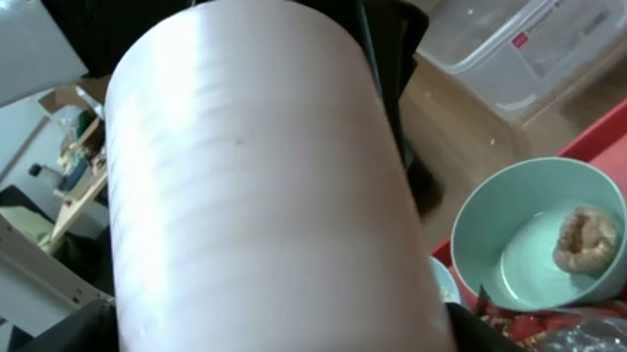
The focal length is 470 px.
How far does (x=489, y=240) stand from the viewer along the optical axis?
1.289 feet

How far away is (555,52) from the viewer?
420mm

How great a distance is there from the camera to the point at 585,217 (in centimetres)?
33.8

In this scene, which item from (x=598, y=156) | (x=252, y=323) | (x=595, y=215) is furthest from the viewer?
(x=598, y=156)

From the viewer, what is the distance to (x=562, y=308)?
0.963ft

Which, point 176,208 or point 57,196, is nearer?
point 176,208

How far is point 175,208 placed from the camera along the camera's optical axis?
0.079 meters

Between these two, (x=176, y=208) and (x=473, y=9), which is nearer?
(x=176, y=208)

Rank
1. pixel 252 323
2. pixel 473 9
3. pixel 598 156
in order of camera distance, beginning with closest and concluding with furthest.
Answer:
pixel 252 323 → pixel 598 156 → pixel 473 9

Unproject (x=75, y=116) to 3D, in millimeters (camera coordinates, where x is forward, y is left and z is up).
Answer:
(2105, 1119, 281)

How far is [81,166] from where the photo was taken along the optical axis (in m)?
2.083

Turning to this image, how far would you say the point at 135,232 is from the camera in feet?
0.270

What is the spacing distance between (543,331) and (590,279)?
74 mm

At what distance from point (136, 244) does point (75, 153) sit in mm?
2281

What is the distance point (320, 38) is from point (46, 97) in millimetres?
2388

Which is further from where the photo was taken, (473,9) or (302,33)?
(473,9)

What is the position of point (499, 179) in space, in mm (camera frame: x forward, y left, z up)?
(384, -146, -2)

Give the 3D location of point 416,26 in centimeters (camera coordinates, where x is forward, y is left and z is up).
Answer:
(20.0, -4.3, 6.4)

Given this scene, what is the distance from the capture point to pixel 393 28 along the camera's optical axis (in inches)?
6.62

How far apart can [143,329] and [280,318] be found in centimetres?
2.3

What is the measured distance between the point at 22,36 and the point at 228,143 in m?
0.222

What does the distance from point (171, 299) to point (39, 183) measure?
2505 mm

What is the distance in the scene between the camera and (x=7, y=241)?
37.2cm
